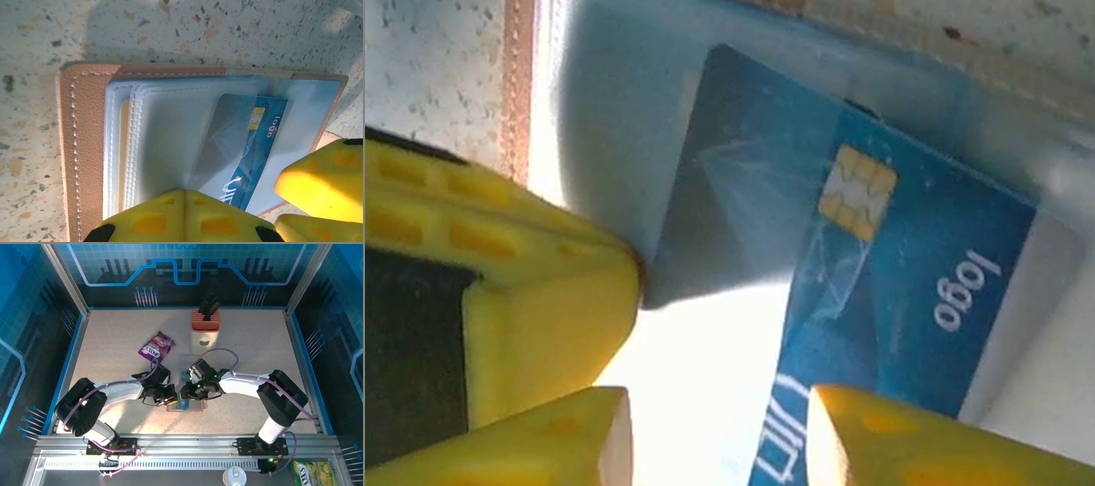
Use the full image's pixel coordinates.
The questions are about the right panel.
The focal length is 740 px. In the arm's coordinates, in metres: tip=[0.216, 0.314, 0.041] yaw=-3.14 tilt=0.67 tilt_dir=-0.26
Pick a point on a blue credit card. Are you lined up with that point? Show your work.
Blue credit card: at (892, 273)
Going straight down, the gripper lands at: (819, 337)
Offset right in the image: about 0.011 m
Offset up in the image: about 0.014 m
Image right, in the arm's axes = (cos(yaw), sin(yaw)) = (cos(-3.14), sin(-3.14)) = (-1.000, -0.002)
Image up, in the arm's axes = (-sin(yaw), cos(yaw)) = (0.002, -1.000)
Move = offset right * image right + offset up * image up = 0.011 * (-1.000, -0.002) + 0.014 * (0.002, -1.000) = (-0.011, -0.014) m
Target = tip + move = (0.216, 0.314) + (-0.011, -0.014) = (0.205, 0.300) m
Length of the move = sqrt((-0.011)^2 + (-0.014)^2) = 0.018 m
Lined up (within 0.02 m)? 0.018 < 0.02, so yes
